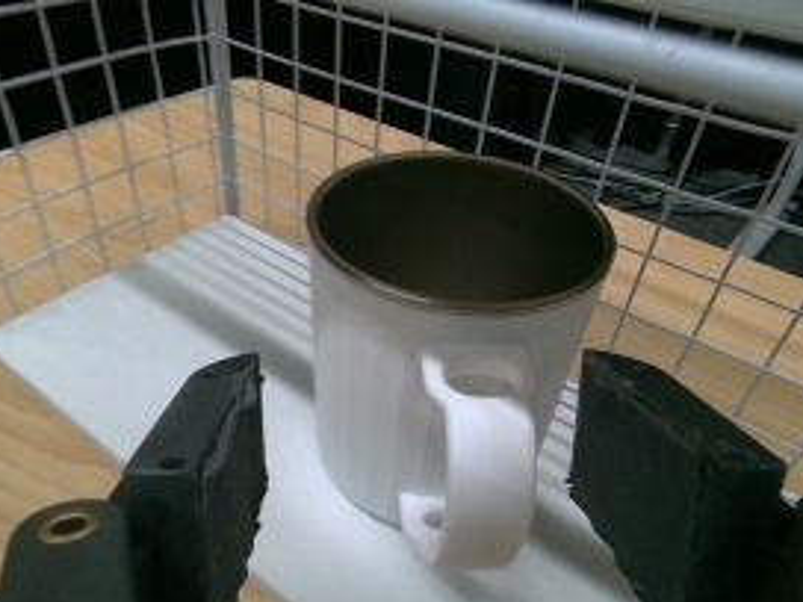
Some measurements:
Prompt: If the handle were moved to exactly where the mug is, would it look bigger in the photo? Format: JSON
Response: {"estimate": "no"}

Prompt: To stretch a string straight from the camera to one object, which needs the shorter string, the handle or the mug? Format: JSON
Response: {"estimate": "the handle"}

